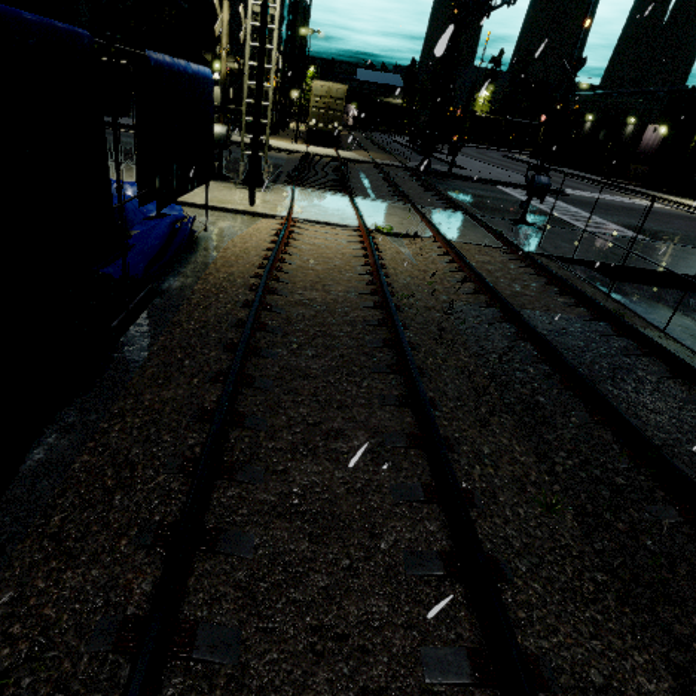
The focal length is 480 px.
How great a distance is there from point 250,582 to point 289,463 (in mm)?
1292

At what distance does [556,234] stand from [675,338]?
9.29 metres

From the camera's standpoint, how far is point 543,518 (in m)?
4.25

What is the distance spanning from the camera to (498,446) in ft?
16.8

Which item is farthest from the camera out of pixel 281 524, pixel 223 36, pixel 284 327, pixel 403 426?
pixel 223 36

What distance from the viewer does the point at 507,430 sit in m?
5.53

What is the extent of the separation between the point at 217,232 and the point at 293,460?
28.2ft

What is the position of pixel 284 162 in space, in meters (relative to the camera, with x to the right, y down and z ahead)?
(-3.62, -10.16, 27.43)

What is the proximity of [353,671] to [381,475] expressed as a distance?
1822 mm

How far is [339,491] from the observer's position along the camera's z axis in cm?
397

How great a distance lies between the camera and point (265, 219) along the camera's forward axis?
13.5 meters

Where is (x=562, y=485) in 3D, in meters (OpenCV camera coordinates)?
(2.11, 1.38, 4.80)

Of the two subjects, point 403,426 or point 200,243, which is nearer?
point 403,426

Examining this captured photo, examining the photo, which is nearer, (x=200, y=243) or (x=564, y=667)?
(x=564, y=667)

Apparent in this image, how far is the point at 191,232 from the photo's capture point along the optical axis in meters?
10.7

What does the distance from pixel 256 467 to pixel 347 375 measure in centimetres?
212

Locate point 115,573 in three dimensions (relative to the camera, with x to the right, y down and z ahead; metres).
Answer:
(-1.52, 1.47, 2.85)

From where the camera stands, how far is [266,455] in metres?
4.20

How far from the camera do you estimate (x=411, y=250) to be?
1288 centimetres

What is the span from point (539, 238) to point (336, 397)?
13.5 meters

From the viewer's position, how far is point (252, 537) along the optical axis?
131 inches

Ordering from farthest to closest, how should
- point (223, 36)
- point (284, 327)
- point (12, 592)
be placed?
point (223, 36), point (284, 327), point (12, 592)

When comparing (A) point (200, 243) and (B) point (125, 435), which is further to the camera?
(A) point (200, 243)
